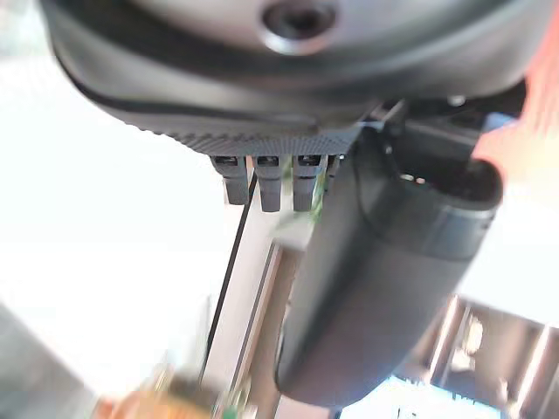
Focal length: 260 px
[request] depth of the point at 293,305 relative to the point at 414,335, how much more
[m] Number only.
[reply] 0.022
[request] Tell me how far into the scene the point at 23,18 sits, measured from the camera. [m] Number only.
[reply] 0.180
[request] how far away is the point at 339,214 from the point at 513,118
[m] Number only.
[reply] 0.038
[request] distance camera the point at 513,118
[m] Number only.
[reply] 0.049
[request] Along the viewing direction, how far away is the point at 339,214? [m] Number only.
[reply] 0.063
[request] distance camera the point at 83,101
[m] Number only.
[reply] 0.230
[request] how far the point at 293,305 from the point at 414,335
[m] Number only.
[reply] 0.037
